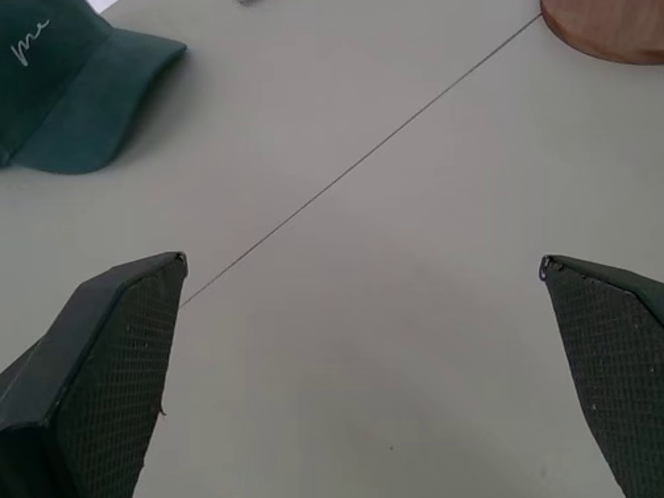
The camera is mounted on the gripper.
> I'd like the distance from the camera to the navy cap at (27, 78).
0.423 meters
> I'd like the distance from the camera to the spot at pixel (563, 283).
0.098 meters
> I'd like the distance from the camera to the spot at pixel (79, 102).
0.424 meters
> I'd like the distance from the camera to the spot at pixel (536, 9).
0.344 meters
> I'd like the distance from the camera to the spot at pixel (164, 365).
0.090 meters
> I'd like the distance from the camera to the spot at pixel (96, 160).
0.405 meters
